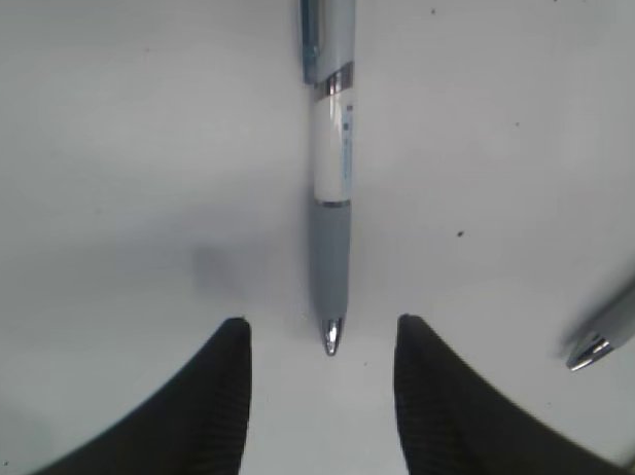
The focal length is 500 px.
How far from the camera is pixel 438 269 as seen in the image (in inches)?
6.87

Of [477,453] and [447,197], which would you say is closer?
[477,453]

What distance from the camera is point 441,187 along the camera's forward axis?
0.542 ft

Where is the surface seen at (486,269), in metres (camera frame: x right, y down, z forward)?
(0.058, 0.011, 0.176)

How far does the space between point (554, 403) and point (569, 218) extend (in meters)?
0.073

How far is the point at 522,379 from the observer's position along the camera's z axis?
0.628 feet

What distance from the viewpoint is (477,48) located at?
15.2 cm

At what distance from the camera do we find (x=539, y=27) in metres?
0.151

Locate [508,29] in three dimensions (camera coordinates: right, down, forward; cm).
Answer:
(5.7, -6.2, 15.1)

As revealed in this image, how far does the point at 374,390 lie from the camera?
0.188 meters

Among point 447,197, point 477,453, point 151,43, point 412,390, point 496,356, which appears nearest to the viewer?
point 477,453

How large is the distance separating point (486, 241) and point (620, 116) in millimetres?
57

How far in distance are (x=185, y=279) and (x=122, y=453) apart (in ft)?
0.340

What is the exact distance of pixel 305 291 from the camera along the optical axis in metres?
0.174

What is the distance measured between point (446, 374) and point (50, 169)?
13.1 cm

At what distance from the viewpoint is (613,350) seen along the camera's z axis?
0.180 meters

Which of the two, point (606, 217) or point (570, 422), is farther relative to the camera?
point (570, 422)

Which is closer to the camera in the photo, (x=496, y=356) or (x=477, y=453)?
(x=477, y=453)

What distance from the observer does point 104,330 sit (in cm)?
17.4

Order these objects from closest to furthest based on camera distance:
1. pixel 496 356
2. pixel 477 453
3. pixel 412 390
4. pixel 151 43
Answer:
pixel 477 453, pixel 412 390, pixel 151 43, pixel 496 356

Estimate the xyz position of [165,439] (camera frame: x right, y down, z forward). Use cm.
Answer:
(-2.1, 2.8, 7.2)

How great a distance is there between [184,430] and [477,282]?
12.7 cm

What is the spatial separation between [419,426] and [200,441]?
4.4 centimetres
